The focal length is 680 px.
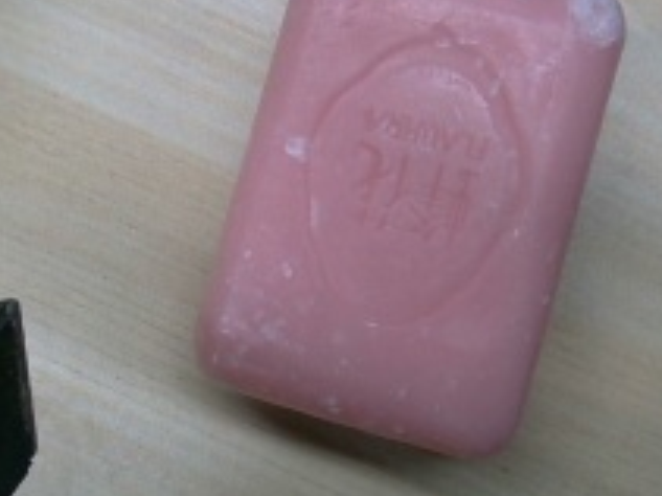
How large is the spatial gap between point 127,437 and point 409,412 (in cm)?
6.1

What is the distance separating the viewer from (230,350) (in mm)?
102

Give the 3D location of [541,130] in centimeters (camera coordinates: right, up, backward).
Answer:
(3.1, 1.7, -10.4)

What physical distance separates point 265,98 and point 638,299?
0.264 ft

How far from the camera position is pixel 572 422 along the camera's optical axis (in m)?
0.131

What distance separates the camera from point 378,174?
0.103 meters

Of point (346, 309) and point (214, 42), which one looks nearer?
point (346, 309)

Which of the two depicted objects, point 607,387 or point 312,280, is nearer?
point 312,280

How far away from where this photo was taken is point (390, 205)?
10.3 centimetres

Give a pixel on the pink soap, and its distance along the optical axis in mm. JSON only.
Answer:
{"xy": [412, 186], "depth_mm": 103}

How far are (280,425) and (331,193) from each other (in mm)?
52

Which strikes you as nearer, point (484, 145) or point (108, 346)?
point (484, 145)

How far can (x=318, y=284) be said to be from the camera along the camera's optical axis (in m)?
0.102

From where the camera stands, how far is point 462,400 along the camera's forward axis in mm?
101

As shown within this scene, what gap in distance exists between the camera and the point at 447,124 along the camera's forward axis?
0.340 feet

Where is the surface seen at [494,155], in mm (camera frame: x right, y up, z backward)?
(24, 14, -104)

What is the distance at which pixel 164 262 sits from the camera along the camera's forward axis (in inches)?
5.22

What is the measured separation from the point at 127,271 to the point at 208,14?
0.175ft
